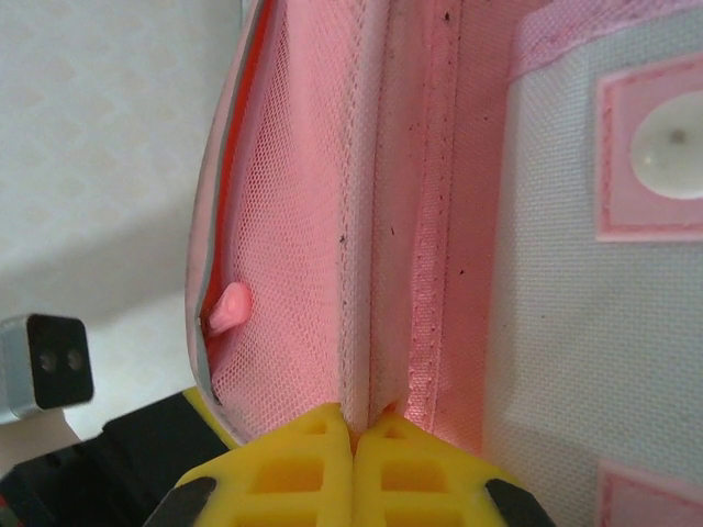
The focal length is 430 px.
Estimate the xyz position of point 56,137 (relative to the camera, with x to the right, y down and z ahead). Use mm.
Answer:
(-344, -151, 500)

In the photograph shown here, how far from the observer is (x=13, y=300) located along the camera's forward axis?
1.664ft

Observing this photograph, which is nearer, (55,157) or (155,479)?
(155,479)

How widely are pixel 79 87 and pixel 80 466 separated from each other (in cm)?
49.8

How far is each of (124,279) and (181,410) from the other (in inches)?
18.51

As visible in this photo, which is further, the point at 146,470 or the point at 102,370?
the point at 102,370

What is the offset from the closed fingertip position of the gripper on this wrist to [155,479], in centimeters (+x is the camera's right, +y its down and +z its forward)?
(-7.3, 4.3, 6.6)

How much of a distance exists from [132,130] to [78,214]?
12.5 centimetres

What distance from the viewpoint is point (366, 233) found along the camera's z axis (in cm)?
8.3

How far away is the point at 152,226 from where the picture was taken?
580 millimetres

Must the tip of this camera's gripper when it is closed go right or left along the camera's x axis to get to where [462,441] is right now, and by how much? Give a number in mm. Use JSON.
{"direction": "right", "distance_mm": 25}

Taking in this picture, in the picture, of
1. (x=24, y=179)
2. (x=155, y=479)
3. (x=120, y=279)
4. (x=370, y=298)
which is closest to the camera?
(x=370, y=298)

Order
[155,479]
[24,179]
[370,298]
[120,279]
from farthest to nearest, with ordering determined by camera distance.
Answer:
[120,279] → [24,179] → [155,479] → [370,298]

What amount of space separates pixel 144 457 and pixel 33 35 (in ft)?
1.722

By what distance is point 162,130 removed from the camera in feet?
1.845

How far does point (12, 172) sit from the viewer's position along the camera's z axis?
0.483 metres

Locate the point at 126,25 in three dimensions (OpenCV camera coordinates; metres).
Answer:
(-0.271, -0.292, 0.517)

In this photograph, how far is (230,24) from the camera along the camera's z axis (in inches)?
22.86

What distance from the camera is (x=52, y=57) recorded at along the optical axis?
0.483 m

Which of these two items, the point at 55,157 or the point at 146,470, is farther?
the point at 55,157

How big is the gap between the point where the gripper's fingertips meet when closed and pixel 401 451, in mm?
23

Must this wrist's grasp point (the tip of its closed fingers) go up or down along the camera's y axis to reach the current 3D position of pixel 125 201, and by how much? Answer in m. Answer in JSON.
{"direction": "up", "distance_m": 0.121}

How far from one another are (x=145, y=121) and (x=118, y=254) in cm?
17.5

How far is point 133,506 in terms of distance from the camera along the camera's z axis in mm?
155

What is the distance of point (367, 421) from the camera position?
84 mm

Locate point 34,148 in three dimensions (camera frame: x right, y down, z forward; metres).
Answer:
(-0.363, -0.136, 0.491)
